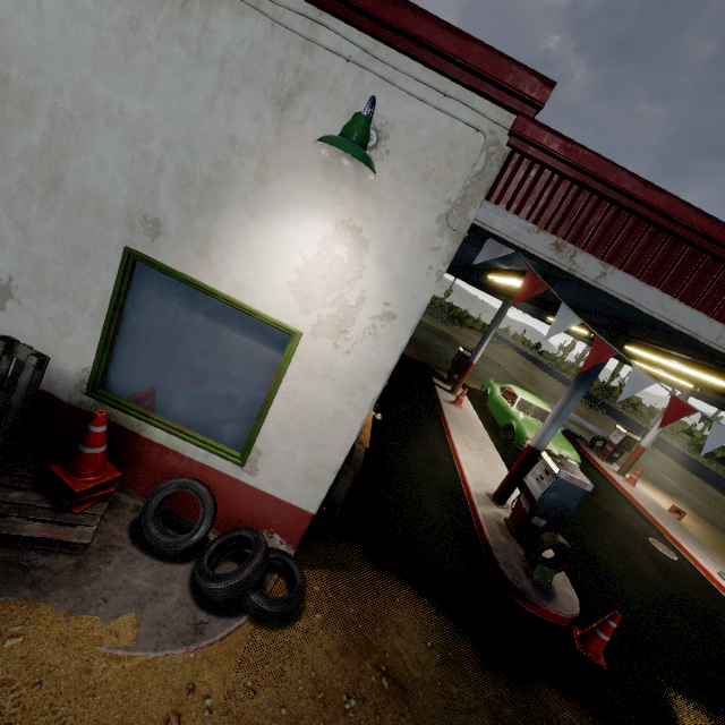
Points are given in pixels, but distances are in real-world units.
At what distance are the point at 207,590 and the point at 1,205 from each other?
12.7 feet

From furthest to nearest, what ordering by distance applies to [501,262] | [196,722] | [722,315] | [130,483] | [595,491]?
[595,491] → [501,262] → [130,483] → [722,315] → [196,722]

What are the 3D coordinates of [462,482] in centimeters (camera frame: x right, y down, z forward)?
(215, 256, 776)

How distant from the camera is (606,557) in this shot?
779 centimetres

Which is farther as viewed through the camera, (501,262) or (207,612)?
(501,262)

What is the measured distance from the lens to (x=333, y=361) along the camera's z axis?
11.1 ft

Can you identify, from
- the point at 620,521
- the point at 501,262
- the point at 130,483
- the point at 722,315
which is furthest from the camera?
the point at 620,521

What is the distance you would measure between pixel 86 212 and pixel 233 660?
4.06 m

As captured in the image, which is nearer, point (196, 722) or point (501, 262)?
point (196, 722)

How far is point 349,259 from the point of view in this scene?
3117mm

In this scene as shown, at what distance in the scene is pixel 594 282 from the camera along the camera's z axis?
302 cm

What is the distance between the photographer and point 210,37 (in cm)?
275

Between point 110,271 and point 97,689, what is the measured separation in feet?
10.6

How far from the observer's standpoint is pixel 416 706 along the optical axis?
3359 mm

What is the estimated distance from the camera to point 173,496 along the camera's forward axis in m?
3.93

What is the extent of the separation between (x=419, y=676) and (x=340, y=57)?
5.55m

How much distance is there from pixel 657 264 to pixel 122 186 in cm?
451

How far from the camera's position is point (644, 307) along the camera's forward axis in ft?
9.99

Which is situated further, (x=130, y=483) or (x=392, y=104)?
(x=130, y=483)

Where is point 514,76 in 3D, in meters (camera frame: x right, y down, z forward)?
(1.09, -2.05, 2.60)

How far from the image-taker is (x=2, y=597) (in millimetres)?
2736

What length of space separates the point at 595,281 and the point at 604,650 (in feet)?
17.9

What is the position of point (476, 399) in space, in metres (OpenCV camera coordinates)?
(4.76, 1.54, 15.15)
